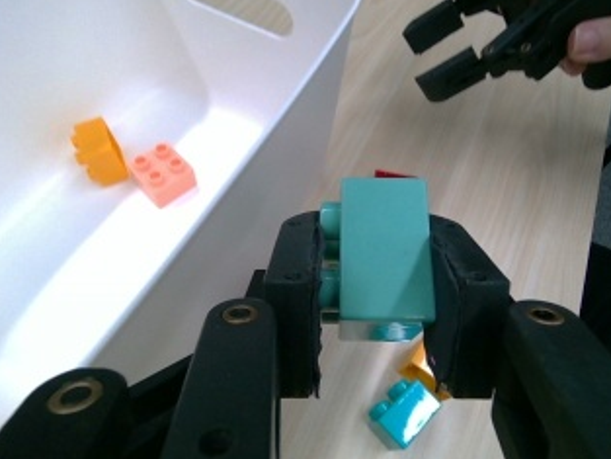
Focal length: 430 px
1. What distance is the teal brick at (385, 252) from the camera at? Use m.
The distance from the camera to the teal brick at (385, 252) is 0.094m.
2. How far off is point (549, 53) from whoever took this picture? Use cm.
The range from the camera to point (549, 53) is 23.5cm.
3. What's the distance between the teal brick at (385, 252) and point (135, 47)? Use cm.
A straight line from the teal brick at (385, 252) to point (135, 47) would be 29.2cm long.
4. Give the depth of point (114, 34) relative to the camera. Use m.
The camera sees point (114, 34) at a depth of 0.295m.
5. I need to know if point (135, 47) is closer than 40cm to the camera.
Yes
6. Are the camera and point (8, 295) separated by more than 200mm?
Yes
